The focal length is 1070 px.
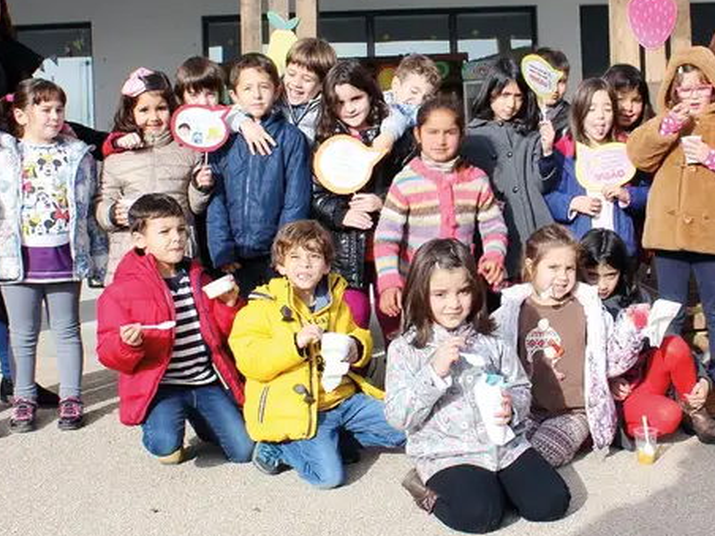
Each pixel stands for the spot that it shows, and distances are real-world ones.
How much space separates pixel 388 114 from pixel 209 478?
1561 millimetres

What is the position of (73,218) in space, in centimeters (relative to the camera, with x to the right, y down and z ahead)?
(-104, -18, 397)

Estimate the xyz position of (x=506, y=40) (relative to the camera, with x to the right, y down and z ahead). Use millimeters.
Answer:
(1815, -2764, 12813)

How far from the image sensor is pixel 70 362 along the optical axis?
4.05 meters

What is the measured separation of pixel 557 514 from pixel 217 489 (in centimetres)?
106

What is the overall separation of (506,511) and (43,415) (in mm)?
2125

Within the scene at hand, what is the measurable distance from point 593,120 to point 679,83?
1.16 feet

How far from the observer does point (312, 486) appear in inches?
130

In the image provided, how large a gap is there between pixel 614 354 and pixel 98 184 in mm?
2057

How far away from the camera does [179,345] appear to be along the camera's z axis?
3.70 m

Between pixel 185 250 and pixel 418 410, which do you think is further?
pixel 185 250

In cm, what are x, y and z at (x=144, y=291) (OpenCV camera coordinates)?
(-71, 8, 361)

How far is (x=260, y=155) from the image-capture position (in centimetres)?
393

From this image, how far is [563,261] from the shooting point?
3386 mm

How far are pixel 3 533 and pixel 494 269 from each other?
72.4 inches

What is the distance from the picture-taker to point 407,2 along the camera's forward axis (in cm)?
1264

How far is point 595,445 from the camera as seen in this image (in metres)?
3.41

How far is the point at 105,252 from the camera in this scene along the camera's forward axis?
4163mm

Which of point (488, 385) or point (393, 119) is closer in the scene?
point (488, 385)

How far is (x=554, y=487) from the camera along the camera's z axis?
292 centimetres

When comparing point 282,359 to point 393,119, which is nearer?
point 282,359
